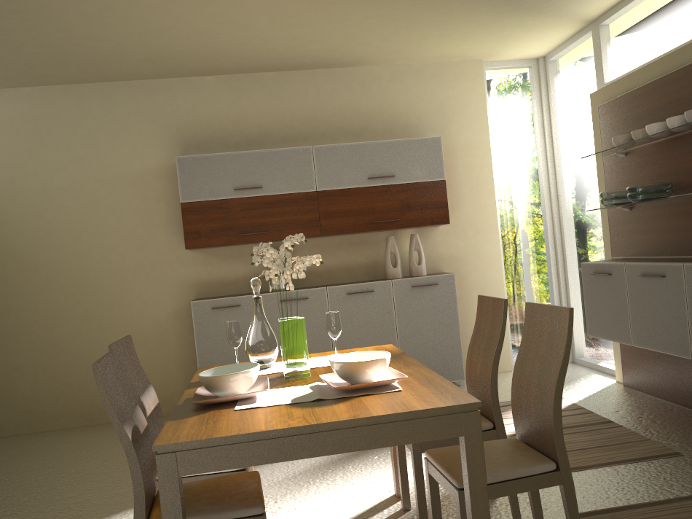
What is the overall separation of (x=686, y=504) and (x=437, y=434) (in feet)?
5.45

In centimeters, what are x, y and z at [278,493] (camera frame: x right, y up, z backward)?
(-38, -130, -359)

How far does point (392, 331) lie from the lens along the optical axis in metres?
5.68

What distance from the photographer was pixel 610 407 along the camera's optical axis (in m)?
4.61

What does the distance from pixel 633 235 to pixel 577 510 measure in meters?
3.05

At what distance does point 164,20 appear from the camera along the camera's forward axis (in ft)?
14.6

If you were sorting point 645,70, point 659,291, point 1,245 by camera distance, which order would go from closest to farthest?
point 659,291 < point 645,70 < point 1,245

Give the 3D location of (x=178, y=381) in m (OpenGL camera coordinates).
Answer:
(-1.50, -1.09, -5.78)

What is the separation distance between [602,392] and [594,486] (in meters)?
1.98

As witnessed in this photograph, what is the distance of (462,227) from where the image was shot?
6123 millimetres

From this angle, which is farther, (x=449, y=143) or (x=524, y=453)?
(x=449, y=143)

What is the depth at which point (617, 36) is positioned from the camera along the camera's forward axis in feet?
16.6

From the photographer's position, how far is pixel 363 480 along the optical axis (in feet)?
12.0

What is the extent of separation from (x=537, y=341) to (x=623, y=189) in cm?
249

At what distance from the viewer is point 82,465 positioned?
4514 mm

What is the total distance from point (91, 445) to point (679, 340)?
426cm

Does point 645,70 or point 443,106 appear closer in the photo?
point 645,70

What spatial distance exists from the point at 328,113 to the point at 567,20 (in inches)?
85.4

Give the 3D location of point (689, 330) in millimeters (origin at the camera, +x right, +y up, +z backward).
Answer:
(2011, -416, -3765)

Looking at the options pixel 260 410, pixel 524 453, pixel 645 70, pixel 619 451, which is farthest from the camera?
pixel 645 70

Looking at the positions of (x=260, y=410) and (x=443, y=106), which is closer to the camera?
(x=260, y=410)

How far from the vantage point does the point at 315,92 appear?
5.95 meters

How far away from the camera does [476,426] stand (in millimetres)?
2009
